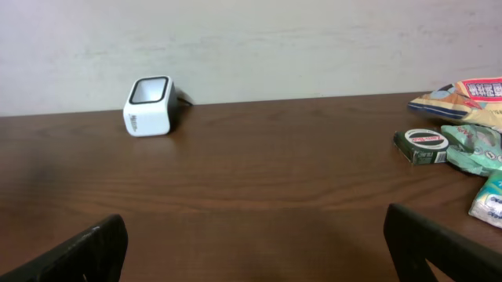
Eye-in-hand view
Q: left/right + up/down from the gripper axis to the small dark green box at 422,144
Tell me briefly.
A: Move the gripper 25.5 centimeters right and 9.0 centimeters down.
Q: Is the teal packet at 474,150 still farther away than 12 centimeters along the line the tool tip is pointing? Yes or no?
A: Yes.
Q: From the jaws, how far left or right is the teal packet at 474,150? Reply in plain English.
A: 30.3 centimeters right to line up with the teal packet at 474,150.
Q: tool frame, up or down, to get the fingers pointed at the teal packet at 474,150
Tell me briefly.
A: Move the gripper down.
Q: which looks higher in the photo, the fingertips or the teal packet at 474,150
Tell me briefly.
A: The teal packet at 474,150 is higher in the photo.
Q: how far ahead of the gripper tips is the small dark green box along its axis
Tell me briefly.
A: 26.6 centimeters or so.
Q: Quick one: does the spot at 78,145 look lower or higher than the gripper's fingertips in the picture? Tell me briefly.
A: In the picture, the spot at 78,145 appears higher than the gripper's fingertips.
